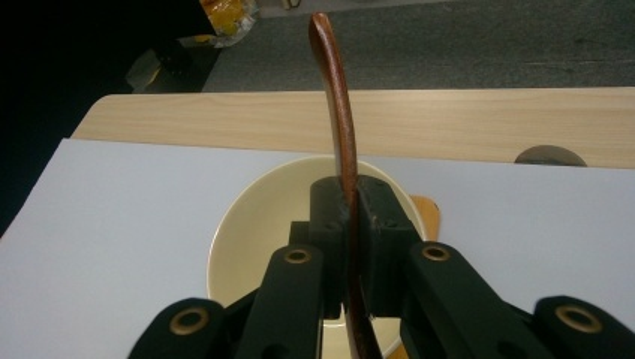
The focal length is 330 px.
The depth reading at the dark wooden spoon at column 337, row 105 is 9 cm.
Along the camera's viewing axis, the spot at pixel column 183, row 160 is 33 cm out.
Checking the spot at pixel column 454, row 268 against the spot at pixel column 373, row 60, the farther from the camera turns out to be the spot at pixel column 373, row 60.
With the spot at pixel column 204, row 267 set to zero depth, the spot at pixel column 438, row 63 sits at 90 cm.
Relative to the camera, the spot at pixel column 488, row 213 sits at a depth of 22 cm.
